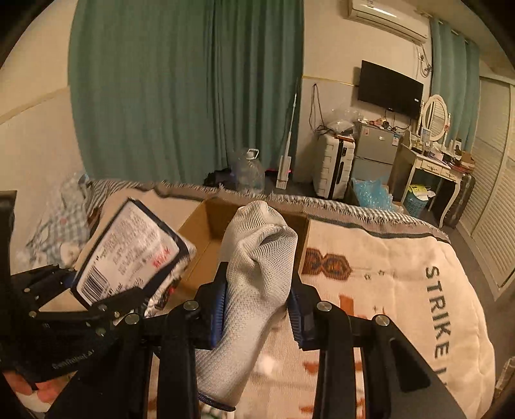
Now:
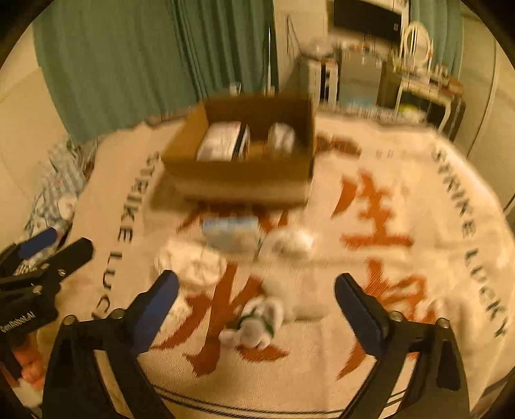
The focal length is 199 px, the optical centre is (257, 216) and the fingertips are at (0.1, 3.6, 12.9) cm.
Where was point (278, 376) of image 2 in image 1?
out of view
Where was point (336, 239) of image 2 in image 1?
[298, 364]
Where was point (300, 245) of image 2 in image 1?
[262, 369]
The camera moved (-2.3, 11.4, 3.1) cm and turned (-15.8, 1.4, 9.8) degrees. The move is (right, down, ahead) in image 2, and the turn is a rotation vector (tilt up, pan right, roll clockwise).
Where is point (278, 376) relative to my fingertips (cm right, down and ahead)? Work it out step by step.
Same point in image 1: out of view, so can't triangulate
Estimated depth: about 16.7 cm
Right of the camera: about 2.4 cm
Down from the camera: about 17.7 cm
From the fingertips = (right, down, depth) - fingertips = (2.4, 17.7, 16.7) - (0.1, 3.6, 12.9) = (2.3, 14.1, 3.8) cm
Between the fingers? no
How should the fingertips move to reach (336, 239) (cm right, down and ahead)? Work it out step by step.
Same point in image 1: (298, 364)
Lens distortion: too large to triangulate
Estimated depth: about 27.3 cm
Right of the camera: about 11.5 cm
Down from the camera: about 3.3 cm
From the fingertips = (right, down, depth) - fingertips = (11.5, 3.3, 27.3) - (0.1, 3.6, 12.9) = (11.4, -0.3, 14.4) cm
Between the fingers? no
